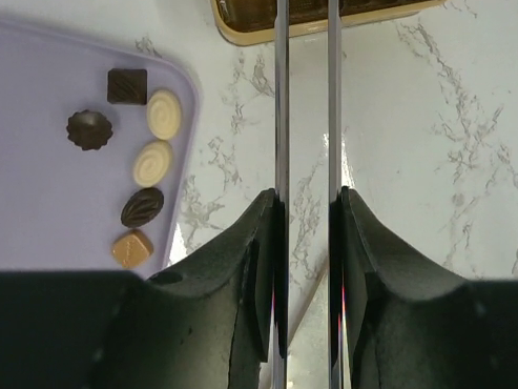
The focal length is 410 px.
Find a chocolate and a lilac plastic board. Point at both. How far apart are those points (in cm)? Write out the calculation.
Chocolate: pixel (144, 204), depth ≈ 31.6 cm
Lilac plastic board: pixel (48, 199), depth ≈ 31.3 cm
Difference across the image ≈ 7.3 cm
Depth difference = 31.6 − 31.3 = 0.3 cm
Distance = √(difference across the image² + depth difference²) = √(7.3² + 0.3²) = 7.3 cm
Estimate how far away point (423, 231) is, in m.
0.39
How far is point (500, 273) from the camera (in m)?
0.41
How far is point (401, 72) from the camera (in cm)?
36.1
